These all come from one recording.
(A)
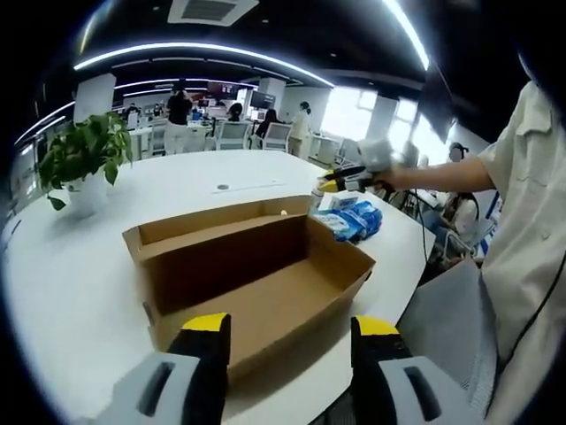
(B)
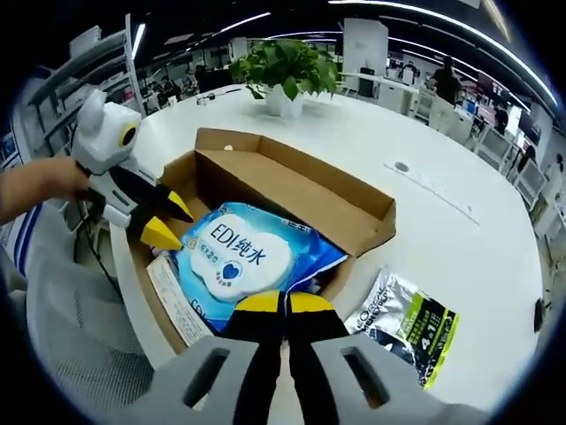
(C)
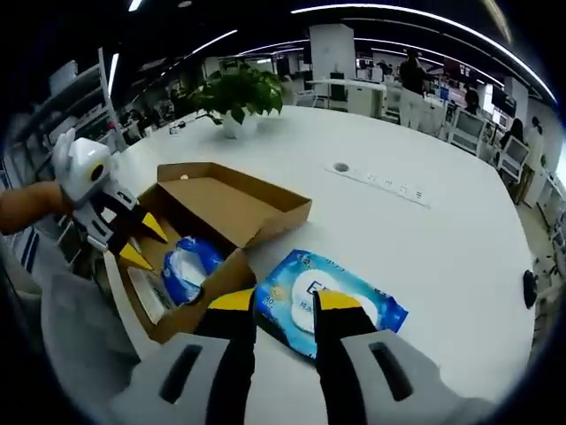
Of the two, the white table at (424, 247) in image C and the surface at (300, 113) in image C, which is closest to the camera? the white table at (424, 247) in image C
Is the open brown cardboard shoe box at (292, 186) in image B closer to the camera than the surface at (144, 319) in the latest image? nope
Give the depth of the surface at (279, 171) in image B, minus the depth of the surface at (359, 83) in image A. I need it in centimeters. -318.5 centimeters
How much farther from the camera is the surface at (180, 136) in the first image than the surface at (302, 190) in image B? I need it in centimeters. 184.0 centimeters
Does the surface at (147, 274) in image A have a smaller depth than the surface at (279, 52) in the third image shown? yep
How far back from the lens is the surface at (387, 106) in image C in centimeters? approximately 222.9 centimeters
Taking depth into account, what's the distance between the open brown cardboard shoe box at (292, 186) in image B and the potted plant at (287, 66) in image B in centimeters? approximately 43.4 centimeters
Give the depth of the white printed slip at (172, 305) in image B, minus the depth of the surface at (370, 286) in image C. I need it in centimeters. -6.7 centimeters
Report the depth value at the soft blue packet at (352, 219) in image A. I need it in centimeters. approximately 49.3 centimeters
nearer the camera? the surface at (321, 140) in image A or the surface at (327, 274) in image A the surface at (327, 274) in image A
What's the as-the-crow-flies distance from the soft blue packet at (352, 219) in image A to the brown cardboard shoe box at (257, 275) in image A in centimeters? approximately 30.9 centimeters
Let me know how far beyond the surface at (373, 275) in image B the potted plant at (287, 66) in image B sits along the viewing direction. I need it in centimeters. approximately 22.5 centimeters
